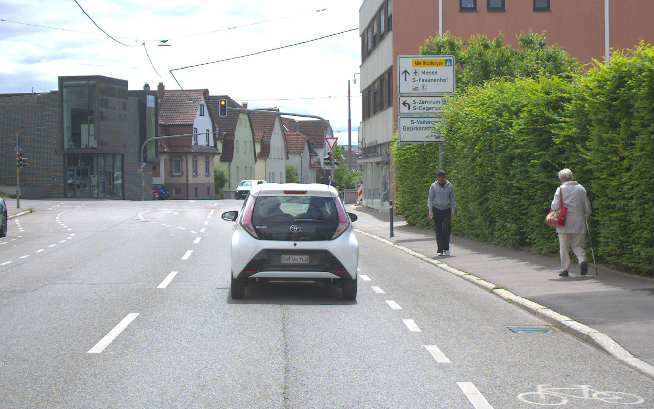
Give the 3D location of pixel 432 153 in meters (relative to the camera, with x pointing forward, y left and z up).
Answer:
(32.52, -2.98, 1.30)

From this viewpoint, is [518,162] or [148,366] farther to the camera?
[518,162]

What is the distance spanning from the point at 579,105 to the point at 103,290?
8783 mm

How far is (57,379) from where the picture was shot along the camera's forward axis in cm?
898

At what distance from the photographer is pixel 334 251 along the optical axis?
1406cm

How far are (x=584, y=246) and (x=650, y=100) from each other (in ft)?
9.13

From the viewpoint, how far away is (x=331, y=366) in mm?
9759

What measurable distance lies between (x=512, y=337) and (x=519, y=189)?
37.8ft

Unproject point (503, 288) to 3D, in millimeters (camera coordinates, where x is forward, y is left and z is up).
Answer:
(16067, -2465, -1208)

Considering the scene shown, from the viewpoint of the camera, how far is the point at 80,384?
876cm

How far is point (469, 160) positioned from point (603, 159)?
9176mm

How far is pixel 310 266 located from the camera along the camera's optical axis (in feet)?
45.9

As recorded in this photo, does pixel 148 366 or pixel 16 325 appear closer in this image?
pixel 148 366

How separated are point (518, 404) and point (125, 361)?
354 centimetres

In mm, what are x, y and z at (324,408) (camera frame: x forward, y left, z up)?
(7957, 0, -1410)

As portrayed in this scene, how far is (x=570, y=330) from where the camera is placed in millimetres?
11943

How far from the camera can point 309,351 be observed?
10.5 meters

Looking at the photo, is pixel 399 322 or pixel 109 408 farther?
pixel 399 322

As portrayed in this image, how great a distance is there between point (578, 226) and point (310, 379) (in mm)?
8588

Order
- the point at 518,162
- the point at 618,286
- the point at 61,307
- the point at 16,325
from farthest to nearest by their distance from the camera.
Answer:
the point at 518,162 > the point at 618,286 > the point at 61,307 > the point at 16,325

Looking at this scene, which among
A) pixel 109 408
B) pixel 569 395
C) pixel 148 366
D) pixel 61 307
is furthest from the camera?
pixel 61 307

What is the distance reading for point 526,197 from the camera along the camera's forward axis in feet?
73.4

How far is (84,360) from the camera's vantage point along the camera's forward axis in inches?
390
